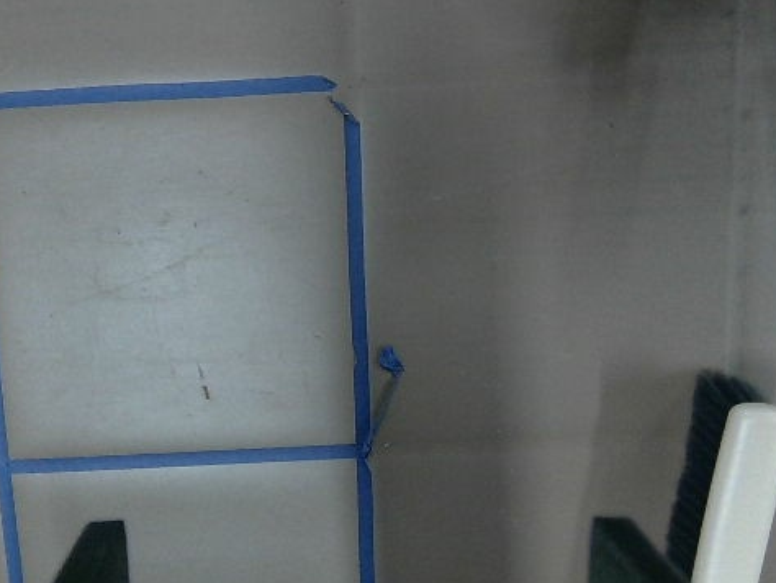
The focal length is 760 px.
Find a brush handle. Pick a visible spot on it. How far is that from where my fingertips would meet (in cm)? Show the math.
Where the fingertips would meet: at (364, 534), depth ~ 16.0 cm
Brush handle: at (757, 434), depth ~ 44.2 cm
Ahead = object depth - fingertip depth = 44.2 - 16.0 = 28.2 cm
Right of the fingertips ~ 25.1 cm
Down from the fingertips ~ 4.3 cm
Distance = sqrt(ahead**2 + right**2 + down**2) = sqrt(28.2**2 + 25.1**2 + 4.3**2) = 38.0 cm
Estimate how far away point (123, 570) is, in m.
0.142
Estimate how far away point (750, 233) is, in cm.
48.2
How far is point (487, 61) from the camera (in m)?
0.468
